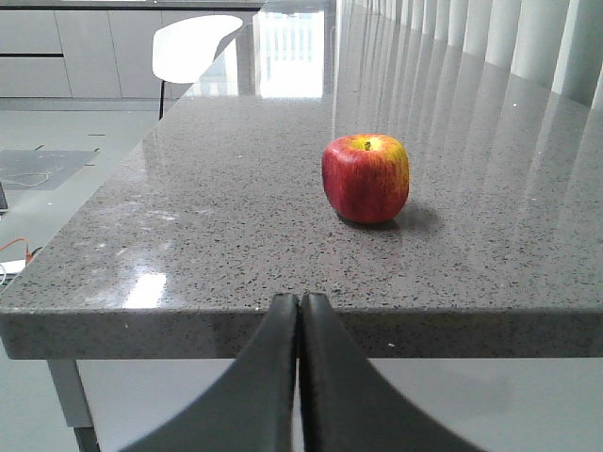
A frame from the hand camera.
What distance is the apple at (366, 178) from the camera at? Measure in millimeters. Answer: 352 millimeters.
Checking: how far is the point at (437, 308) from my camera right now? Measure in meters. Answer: 0.287 meters.
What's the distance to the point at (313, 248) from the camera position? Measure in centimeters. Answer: 34.9 centimeters.
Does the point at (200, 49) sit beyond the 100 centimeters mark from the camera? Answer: Yes.
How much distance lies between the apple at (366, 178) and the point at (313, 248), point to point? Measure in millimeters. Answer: 67 millimeters.
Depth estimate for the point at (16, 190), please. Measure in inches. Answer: 98.0 inches.
